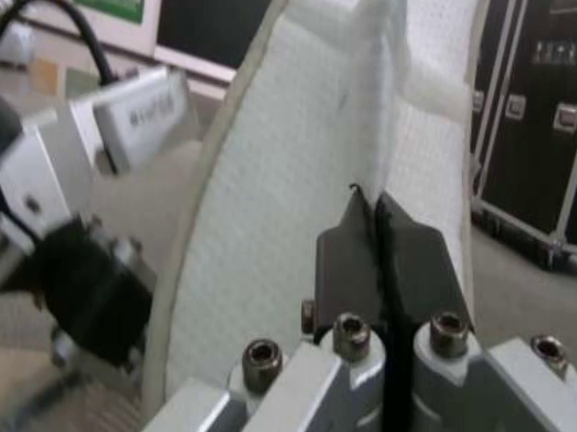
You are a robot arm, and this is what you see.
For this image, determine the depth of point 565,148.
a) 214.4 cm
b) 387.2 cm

a

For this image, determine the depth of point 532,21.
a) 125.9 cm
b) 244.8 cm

b

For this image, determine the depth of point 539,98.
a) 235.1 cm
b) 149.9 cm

a

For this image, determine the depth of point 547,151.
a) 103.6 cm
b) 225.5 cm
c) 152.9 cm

b

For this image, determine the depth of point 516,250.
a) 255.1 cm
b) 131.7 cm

a

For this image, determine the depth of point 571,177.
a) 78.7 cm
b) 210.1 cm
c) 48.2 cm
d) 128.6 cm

b

